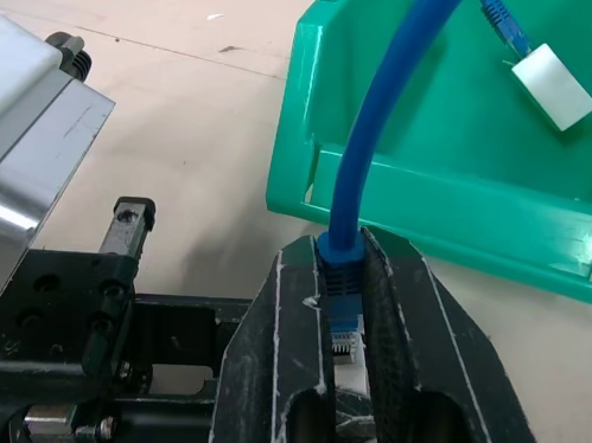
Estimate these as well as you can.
[INFO] distance camera to the surface at (371, 296): 3.2 inches
[INFO] the surface at (208, 58) z-depth: 10.9 inches
[INFO] the surface at (541, 154) z-depth: 7.7 inches
[INFO] the surface at (415, 321) depth estimate: 2.7 inches
